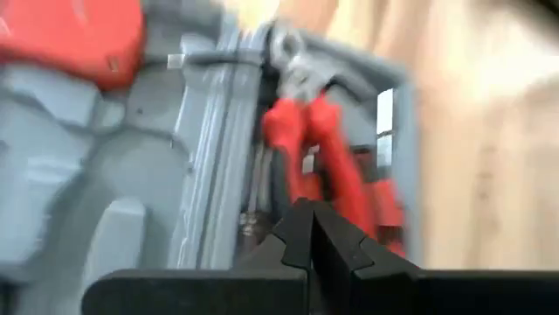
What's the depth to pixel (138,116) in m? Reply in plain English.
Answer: Roughly 0.157 m from the viewpoint.
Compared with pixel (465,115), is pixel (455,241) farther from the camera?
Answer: no
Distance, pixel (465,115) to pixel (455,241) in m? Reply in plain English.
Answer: approx 0.125 m
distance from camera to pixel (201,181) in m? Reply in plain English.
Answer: It's 0.153 m away.
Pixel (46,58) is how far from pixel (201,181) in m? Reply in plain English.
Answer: I'd say 0.094 m.
